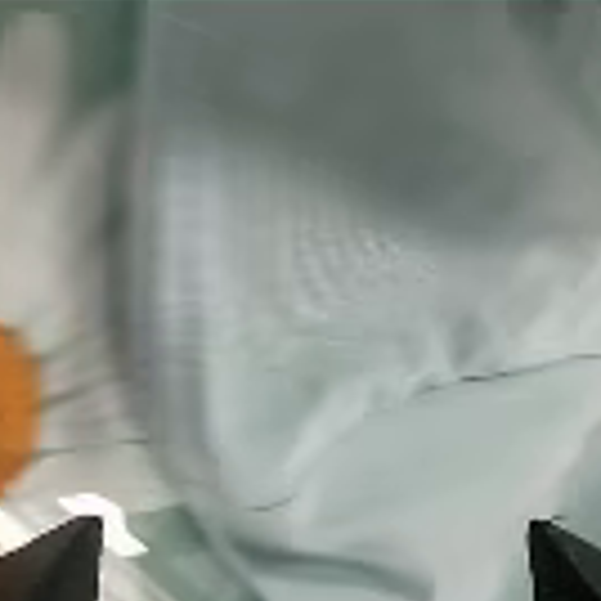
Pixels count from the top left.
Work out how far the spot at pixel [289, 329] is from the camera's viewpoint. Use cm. 20.6
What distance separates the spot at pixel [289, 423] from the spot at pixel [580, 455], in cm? 14.0
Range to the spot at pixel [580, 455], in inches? 12.7
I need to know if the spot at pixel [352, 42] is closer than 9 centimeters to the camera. nope
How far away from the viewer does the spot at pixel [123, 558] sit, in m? 0.195
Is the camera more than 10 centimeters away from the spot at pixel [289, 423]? yep
